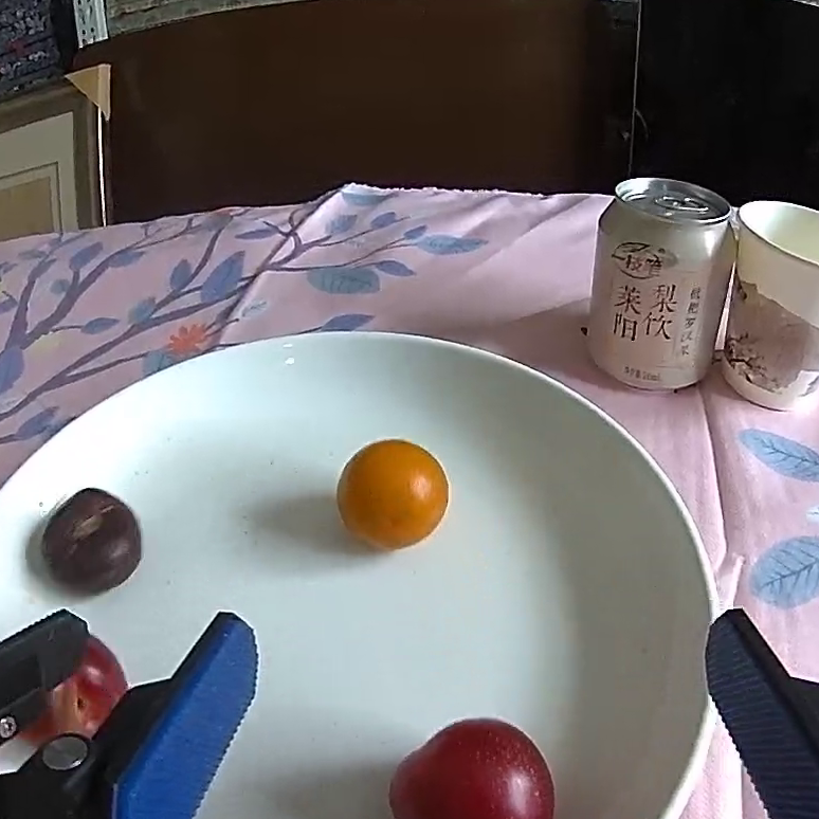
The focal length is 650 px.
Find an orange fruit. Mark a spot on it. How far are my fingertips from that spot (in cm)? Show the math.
Where the fingertips would meet: at (489, 625), depth ≈ 12.9 cm
Orange fruit: at (394, 490), depth ≈ 21.0 cm
Ahead = object depth - fingertip depth = 21.0 - 12.9 = 8.1 cm
Right of the fingertips ≈ -3.0 cm
Down from the fingertips ≈ -2.2 cm
Distance = √(ahead² + right² + down²) = √(8.1² + (-3.0)² + (-2.2)²) = 8.9 cm
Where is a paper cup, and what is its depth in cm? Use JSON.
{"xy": [805, 275], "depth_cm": 24.3}
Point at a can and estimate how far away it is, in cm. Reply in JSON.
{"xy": [665, 237], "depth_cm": 25.9}
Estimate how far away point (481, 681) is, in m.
0.192
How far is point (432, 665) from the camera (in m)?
0.195
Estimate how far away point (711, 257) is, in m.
0.264
